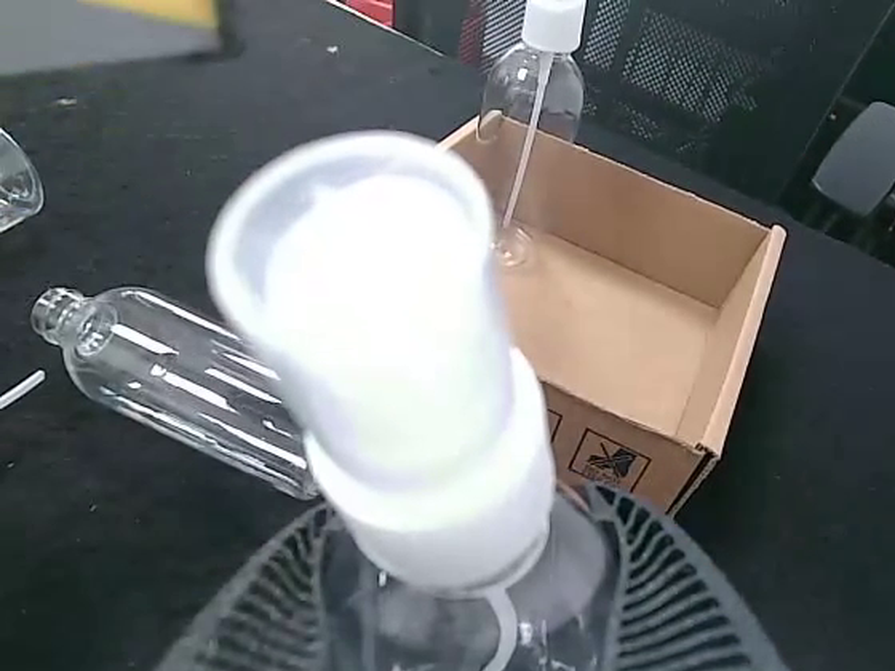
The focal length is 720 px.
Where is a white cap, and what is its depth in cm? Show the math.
Pixel: (552, 24)
Edges: (523, 26), (582, 26)
Size in the image = 582 − 523 = 59 px
True size ≈ 2.4 cm
Depth = focal length × true size ÷ size in the image = 720 × 2.4 ÷ 59 = 29.3 cm
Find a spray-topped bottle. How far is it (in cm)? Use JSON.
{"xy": [534, 88], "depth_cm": 30.2}
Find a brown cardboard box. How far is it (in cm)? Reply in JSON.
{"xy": [636, 296], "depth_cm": 35.2}
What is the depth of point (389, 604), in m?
0.098
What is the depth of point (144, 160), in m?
0.334
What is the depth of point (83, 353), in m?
0.233
